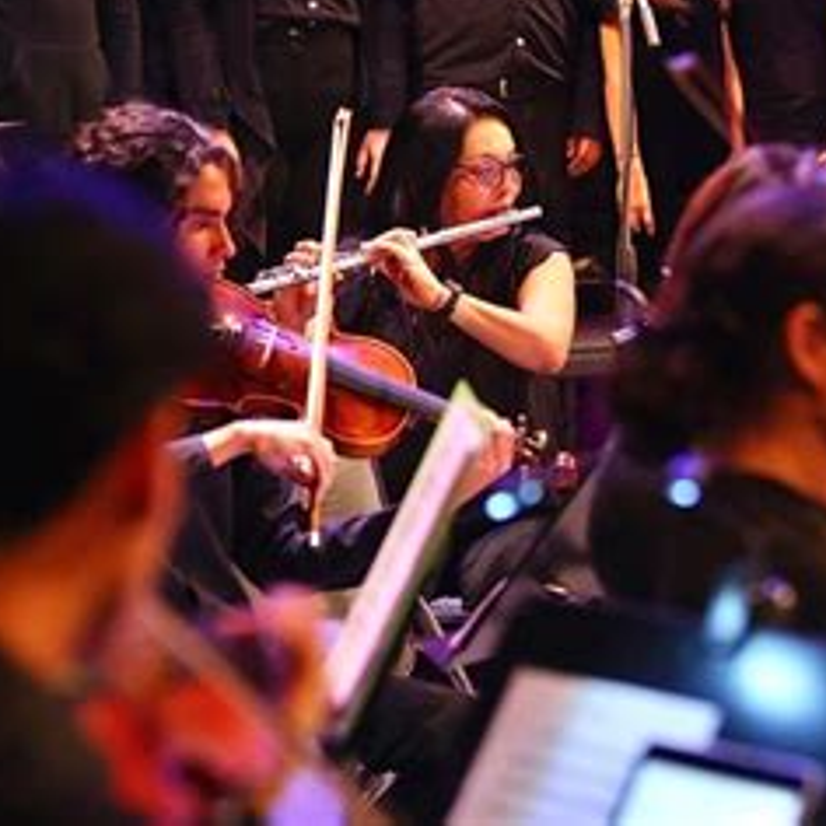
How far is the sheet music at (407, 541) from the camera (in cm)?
426.0
